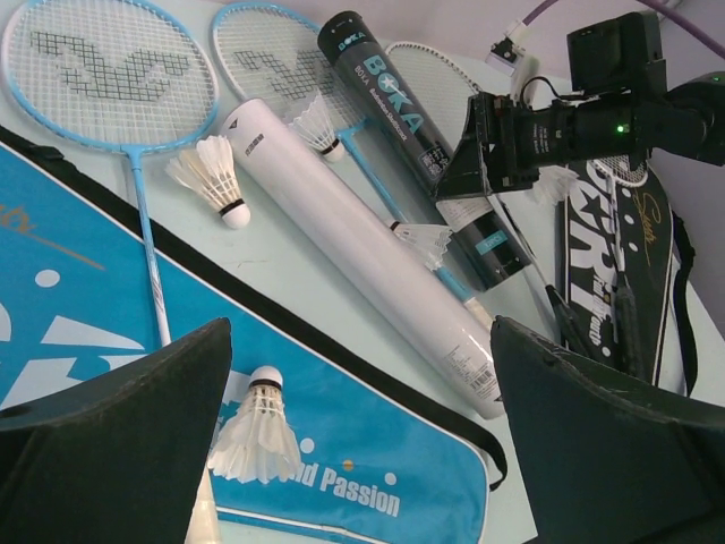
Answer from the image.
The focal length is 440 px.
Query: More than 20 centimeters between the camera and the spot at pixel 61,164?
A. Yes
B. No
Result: A
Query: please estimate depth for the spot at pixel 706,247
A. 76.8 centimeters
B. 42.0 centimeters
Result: A
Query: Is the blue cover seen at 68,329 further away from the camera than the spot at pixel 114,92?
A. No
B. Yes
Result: A
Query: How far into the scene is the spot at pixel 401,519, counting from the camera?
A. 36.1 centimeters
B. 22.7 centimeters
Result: A
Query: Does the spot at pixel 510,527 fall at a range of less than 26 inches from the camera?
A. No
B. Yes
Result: B
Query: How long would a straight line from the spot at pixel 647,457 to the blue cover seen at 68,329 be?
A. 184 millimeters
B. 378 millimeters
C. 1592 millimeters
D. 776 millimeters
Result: B
